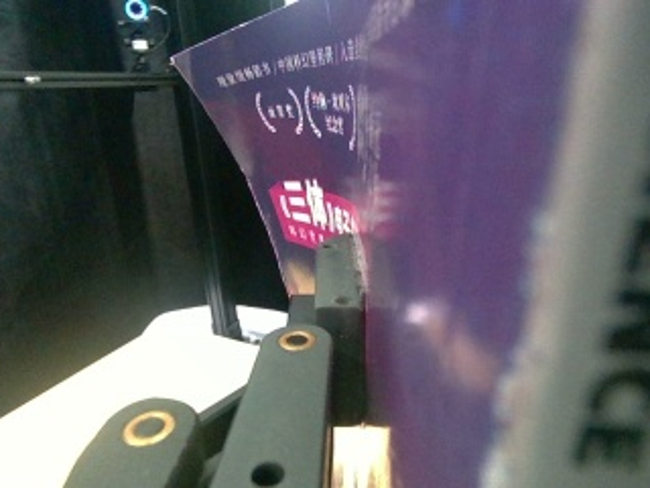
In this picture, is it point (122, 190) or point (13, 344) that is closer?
point (13, 344)

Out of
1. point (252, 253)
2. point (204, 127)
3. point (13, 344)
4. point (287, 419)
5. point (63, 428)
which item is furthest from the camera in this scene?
point (252, 253)

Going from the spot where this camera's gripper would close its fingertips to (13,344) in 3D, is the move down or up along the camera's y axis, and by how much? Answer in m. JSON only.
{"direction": "down", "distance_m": 0.266}

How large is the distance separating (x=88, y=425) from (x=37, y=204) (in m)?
0.912

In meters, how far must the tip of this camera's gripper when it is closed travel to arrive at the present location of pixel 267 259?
1.577

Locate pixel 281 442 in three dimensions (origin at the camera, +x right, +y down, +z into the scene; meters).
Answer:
(-0.006, 0.026, 0.058)

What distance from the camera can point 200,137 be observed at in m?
1.536

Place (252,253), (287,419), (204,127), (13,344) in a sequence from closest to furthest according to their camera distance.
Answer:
(287,419)
(13,344)
(204,127)
(252,253)

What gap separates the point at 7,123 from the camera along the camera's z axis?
112.9 cm

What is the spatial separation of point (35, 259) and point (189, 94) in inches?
27.23

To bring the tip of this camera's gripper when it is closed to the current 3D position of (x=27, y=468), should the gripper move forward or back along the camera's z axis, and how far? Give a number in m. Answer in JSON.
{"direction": "forward", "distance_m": 0.354}

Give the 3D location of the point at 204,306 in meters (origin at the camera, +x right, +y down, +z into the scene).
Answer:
(-0.485, 0.250, 1.788)

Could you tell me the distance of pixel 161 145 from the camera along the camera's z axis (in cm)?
155.3

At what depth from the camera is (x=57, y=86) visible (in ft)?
3.826

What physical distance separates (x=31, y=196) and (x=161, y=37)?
0.646 metres

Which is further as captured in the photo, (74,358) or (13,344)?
(74,358)

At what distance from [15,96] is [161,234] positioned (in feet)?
2.040

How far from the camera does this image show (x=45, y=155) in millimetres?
1214

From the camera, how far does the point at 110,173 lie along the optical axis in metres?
1.396

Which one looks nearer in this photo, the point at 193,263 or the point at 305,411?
the point at 305,411

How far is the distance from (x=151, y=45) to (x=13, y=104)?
18.30 inches

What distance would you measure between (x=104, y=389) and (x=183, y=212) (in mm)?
1143

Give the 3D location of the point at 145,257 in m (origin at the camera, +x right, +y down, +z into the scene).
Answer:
(-0.629, 0.046, 1.560)

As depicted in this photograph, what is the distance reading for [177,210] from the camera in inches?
64.78

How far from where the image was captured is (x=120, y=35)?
136.0 centimetres

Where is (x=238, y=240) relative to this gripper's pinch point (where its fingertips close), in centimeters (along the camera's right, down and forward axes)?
(-33.8, -1.8, 157.5)

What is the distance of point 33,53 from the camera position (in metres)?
1.182
